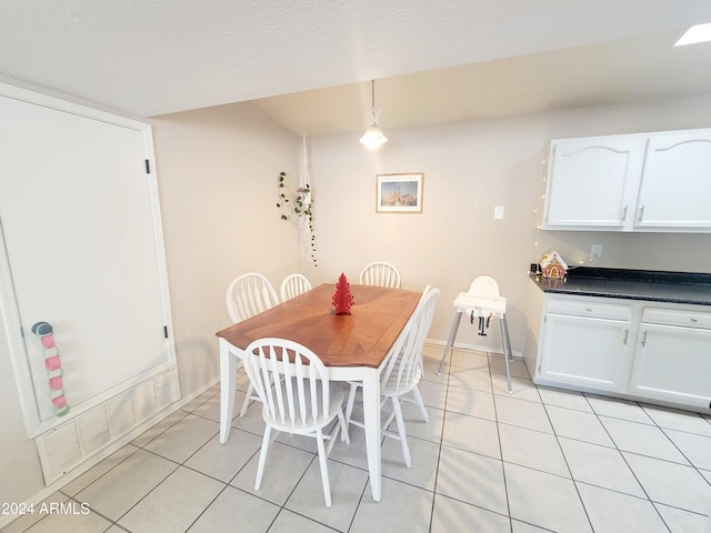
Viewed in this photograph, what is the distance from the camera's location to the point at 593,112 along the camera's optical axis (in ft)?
7.85

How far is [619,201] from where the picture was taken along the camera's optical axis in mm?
2195

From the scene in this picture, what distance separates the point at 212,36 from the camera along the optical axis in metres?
1.03

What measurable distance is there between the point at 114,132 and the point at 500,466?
2.91 m

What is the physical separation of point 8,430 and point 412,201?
3137mm

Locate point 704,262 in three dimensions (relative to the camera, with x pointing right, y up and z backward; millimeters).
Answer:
(2725, 30, -2277)

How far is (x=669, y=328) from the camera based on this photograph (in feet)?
6.48

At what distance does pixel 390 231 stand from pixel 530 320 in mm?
1587

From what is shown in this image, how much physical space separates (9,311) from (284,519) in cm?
159

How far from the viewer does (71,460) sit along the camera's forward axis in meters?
1.58

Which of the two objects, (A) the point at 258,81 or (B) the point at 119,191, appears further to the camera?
(B) the point at 119,191

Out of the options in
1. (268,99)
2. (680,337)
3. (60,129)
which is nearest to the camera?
(60,129)

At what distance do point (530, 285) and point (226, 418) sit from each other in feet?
8.86

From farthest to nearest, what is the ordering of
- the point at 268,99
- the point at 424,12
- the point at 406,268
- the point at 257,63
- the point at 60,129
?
1. the point at 406,268
2. the point at 268,99
3. the point at 60,129
4. the point at 257,63
5. the point at 424,12

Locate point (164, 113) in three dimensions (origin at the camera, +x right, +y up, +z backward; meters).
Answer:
(-1.24, 1.00, -1.91)

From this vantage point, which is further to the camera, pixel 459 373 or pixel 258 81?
pixel 459 373

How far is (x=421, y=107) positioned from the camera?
2.59 m

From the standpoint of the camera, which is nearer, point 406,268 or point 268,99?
point 268,99

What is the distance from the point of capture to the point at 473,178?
281 centimetres

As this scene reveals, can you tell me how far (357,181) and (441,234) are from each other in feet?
3.60

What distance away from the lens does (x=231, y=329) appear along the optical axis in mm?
1725

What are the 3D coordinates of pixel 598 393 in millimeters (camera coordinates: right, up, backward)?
(1888, -990, -2271)

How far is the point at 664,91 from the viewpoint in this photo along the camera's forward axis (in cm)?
212
